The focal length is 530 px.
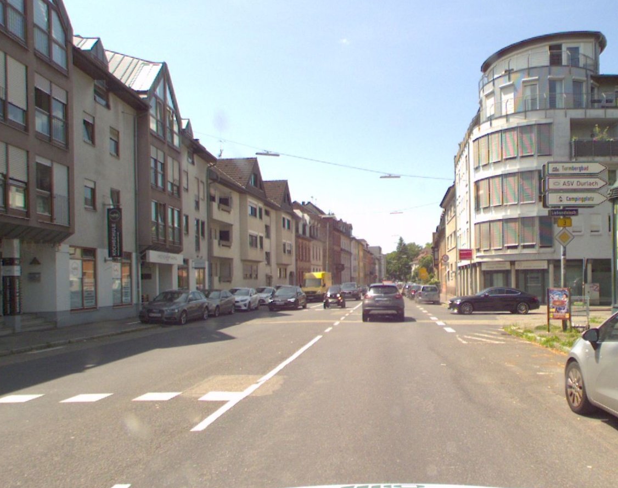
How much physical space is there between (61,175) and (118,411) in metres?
16.5

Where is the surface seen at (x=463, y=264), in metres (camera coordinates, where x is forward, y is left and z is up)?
(44.19, -13.41, -1.76)

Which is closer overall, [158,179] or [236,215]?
[158,179]

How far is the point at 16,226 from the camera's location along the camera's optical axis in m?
18.4

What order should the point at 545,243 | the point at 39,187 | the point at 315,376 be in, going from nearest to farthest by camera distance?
the point at 315,376, the point at 39,187, the point at 545,243

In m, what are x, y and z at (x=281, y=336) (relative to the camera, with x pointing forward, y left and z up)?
(15.28, 0.68, -2.65)

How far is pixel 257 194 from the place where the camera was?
49.9 metres

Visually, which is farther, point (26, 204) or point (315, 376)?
point (26, 204)

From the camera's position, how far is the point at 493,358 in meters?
10.0

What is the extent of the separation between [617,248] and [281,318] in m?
13.8

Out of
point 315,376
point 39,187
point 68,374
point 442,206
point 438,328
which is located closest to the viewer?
point 315,376

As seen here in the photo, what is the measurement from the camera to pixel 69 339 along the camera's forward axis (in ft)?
55.3

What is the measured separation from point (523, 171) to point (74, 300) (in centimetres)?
2495

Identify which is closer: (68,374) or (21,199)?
(68,374)

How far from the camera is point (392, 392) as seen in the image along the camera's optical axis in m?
7.18

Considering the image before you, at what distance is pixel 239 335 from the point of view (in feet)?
53.4

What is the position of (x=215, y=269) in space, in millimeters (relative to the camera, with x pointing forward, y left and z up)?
(44499, 7291, -2155)

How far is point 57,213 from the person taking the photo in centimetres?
2064

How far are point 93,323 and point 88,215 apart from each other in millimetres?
4511

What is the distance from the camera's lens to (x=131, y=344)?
606 inches

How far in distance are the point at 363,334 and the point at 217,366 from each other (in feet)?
20.6

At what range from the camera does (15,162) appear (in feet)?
60.7

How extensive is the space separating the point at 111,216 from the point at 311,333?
12.9 meters
